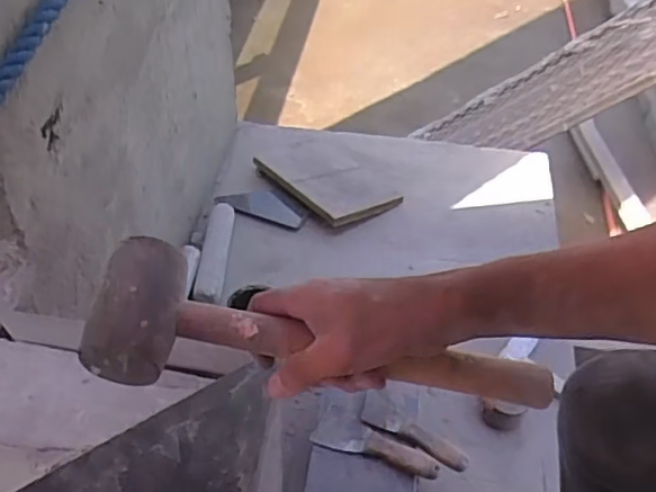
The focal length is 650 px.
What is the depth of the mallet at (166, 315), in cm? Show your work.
Endpoints: (109, 259), (550, 405)
Actual size ~ 33.5 cm
Size in pixels = sqrt((550 - 109)**2 + (405 - 259)**2) = 465 px
Distance from the camera = focal length * actual size / size in pixels = 650 * 33.5 / 465 = 46.8 cm
